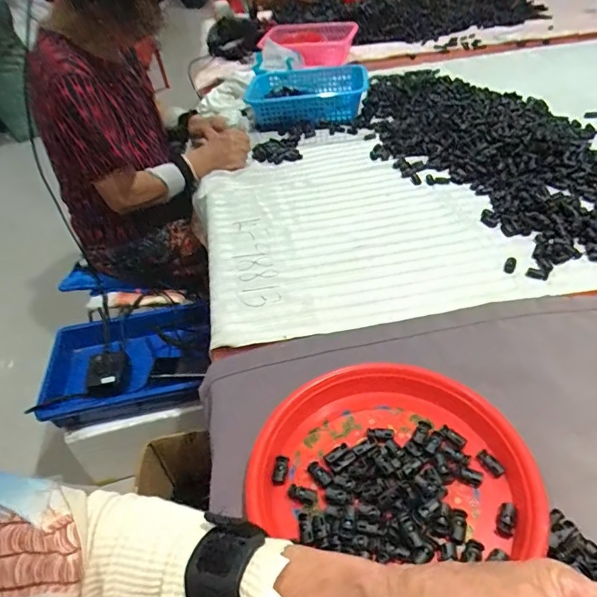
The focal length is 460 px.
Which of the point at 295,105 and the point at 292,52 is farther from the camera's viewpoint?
the point at 292,52

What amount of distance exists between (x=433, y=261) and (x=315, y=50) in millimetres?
1079

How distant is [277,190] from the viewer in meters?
0.90

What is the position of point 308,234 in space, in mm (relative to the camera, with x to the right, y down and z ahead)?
(17, -108, 781)

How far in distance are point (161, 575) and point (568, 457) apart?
1.260 feet

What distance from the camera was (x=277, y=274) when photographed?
700mm

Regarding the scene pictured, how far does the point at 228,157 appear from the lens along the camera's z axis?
102.1 cm

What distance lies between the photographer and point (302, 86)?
1244mm

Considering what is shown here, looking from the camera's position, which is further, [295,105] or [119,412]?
[295,105]

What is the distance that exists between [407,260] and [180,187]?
1.757 ft

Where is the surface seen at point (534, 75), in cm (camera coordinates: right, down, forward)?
(62.4, -58.8, 121.4)

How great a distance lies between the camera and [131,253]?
1.03 m

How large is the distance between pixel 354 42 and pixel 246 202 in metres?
1.00

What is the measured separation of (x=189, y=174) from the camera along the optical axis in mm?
1009

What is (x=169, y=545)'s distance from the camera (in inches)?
10.35

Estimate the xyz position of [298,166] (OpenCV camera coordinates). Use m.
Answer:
(0.001, -0.286, 0.998)

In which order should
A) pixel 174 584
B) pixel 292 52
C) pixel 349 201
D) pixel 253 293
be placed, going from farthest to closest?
pixel 292 52, pixel 349 201, pixel 253 293, pixel 174 584

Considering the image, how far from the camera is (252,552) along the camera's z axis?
0.790 ft

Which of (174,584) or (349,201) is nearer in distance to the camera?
(174,584)

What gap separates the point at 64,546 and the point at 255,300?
1.417ft

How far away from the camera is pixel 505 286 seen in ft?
2.07

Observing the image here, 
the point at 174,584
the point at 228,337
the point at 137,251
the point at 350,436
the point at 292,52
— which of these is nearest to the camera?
the point at 174,584

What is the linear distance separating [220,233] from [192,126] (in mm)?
470
